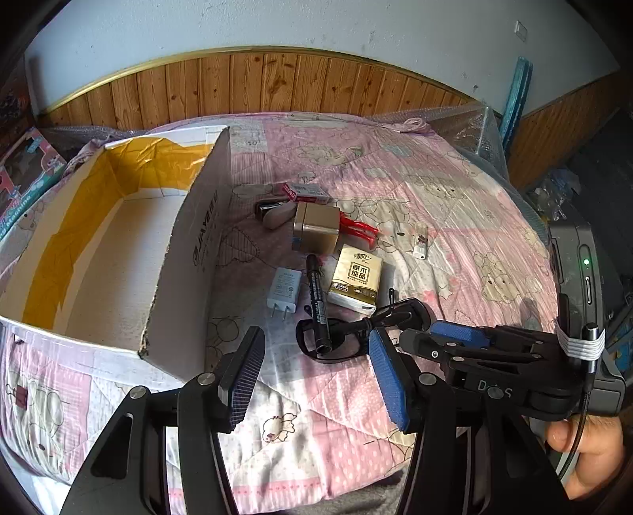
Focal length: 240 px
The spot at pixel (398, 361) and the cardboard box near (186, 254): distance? approximately 17.0 centimetres
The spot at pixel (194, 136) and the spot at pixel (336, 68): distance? approximately 52.9 centimetres
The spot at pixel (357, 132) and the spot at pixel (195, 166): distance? approximately 49.3 centimetres
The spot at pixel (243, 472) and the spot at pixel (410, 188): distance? approximately 53.2 centimetres
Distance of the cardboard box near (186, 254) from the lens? approximately 17.6 centimetres
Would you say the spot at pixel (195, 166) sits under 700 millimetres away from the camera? yes
